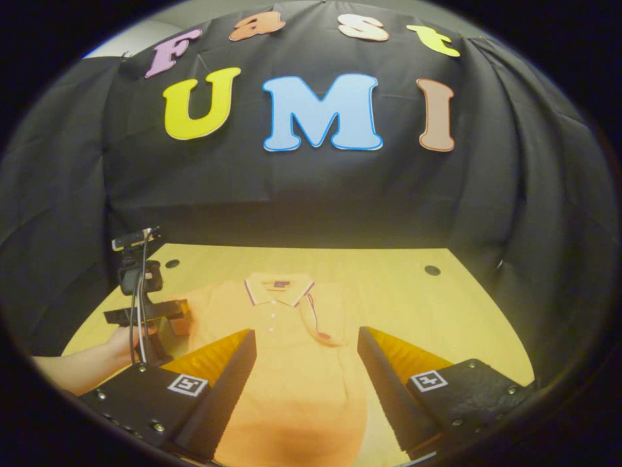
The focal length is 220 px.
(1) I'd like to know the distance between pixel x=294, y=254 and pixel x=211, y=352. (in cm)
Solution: Roughly 57 centimetres in a straight line.
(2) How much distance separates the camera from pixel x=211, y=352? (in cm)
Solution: It's about 10 centimetres away.
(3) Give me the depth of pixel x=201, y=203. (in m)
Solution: It's about 0.69 metres away.
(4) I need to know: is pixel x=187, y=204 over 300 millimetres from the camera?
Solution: Yes.
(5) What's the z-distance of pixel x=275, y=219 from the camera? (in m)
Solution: Roughly 0.70 metres.
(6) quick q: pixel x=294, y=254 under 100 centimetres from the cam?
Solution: Yes.
